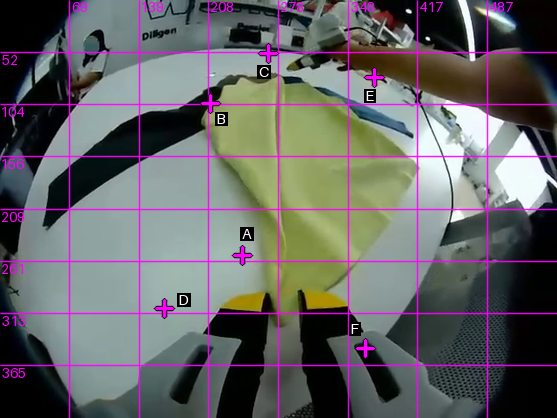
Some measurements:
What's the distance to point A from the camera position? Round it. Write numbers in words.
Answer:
Fourteen centimetres
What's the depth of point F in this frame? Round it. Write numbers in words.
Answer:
Five centimetres
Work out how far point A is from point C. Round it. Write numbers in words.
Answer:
One hundred three centimetres
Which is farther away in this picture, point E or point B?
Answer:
Point E
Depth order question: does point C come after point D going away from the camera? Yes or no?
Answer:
Yes
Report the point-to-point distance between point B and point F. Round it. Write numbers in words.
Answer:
Twenty-nine centimetres
